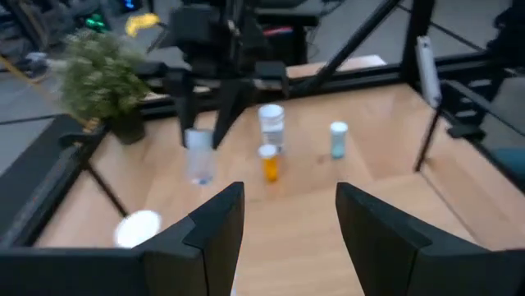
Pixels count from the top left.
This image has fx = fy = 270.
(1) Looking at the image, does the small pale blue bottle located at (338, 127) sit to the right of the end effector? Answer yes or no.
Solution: yes
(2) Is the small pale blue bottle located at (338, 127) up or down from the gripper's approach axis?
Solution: down
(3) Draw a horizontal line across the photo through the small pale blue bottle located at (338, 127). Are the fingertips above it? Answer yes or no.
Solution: no
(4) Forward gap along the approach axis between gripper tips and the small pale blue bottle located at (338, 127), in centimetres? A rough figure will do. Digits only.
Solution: 32
